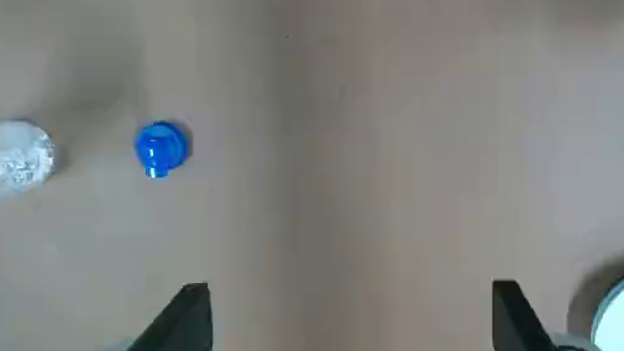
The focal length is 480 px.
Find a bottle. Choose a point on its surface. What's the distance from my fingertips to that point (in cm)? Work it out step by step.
Where the fingertips would meet: pixel (355, 284), depth ≈ 15.6 cm
Bottle: pixel (19, 151), depth ≈ 56.6 cm
Forward = object depth - fingertip depth = 56.6 - 15.6 = 41.0 cm
Right of the fingertips ≈ -42.5 cm
Down from the fingertips ≈ -1.4 cm
Distance = √(forward² + right² + down²) = √(41.0² + (-42.5)² + (-1.4)²) = 59.1 cm
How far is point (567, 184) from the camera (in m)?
0.632
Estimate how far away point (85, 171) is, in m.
0.628
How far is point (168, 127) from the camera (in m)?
0.608
